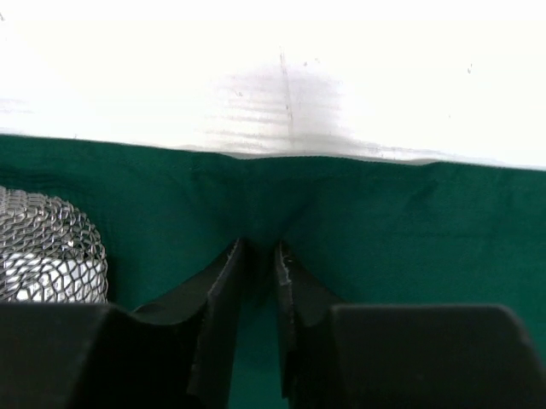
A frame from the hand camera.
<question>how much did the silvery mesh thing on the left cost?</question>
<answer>can't tell from the photo</answer>
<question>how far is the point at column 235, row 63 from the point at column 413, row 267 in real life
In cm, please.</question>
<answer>11.5 centimetres.</answer>
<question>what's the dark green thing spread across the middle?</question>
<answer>it looks like a piece of green cloth.</answer>
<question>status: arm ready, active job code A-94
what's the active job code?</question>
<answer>A-94</answer>
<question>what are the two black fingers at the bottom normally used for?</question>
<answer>gripping and picking things up</answer>
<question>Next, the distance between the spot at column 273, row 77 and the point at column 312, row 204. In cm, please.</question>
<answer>5.6 centimetres.</answer>
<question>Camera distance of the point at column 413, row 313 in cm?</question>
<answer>3.3 centimetres.</answer>
